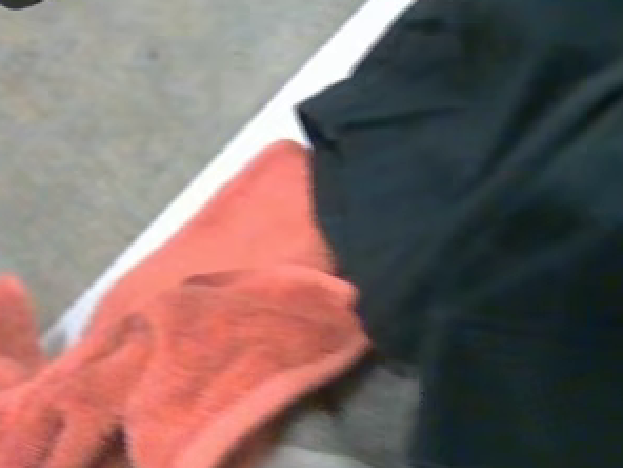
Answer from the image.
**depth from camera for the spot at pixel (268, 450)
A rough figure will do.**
about 30 centimeters

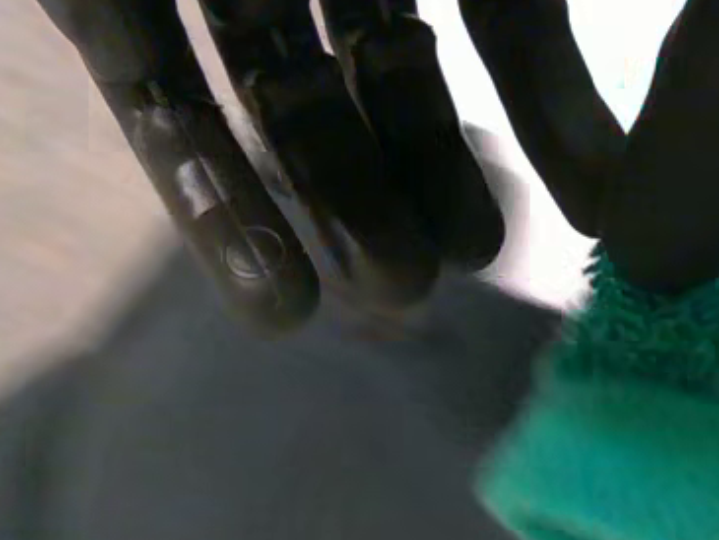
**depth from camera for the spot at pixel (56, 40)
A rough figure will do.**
about 60 centimeters

